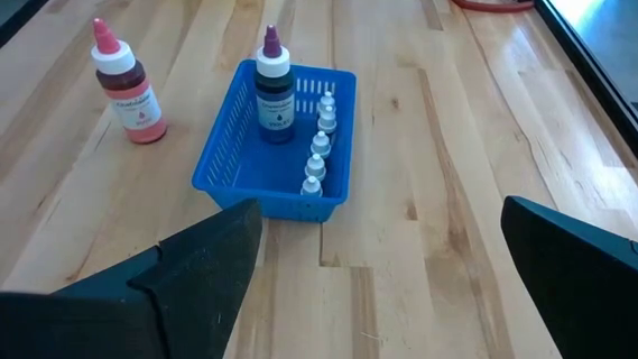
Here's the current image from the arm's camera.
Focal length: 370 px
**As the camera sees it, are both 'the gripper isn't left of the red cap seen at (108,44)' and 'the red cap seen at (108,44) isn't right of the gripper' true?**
Yes.

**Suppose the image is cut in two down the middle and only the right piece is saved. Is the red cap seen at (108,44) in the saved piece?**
No.

